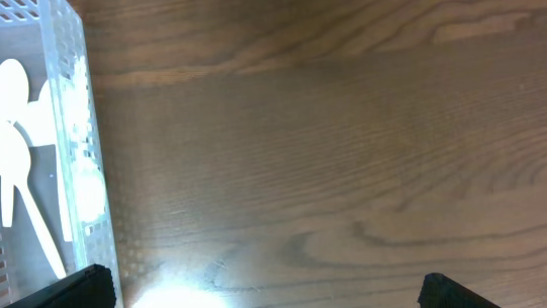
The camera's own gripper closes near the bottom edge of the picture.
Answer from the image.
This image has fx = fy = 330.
Query: Is the white spoon @ <9, 84> on the left or right of the gripper as seen in the photo?
Result: Left
Query: if the hand moves 57 centimetres straight ahead, does it still fall short of the white spoon @ <9, 84>
Yes or no?
Result: No
Query: wrist view, how much up or down to line the jaws with the white spoon @ <9, 84> (centimeters)?
Result: Up by 1.8 centimetres
